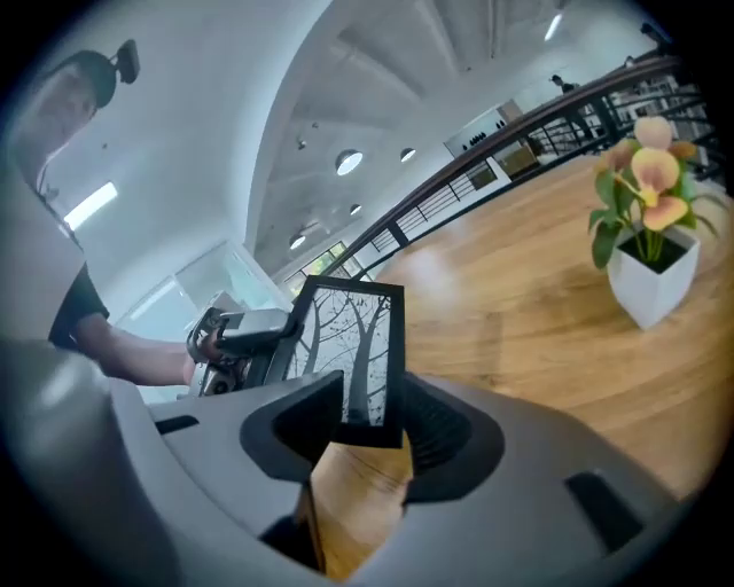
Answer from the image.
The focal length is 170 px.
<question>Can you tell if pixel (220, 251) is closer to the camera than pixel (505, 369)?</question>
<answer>No</answer>
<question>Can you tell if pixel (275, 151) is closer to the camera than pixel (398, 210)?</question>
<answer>No</answer>
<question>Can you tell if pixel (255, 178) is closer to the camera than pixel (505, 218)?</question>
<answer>No</answer>
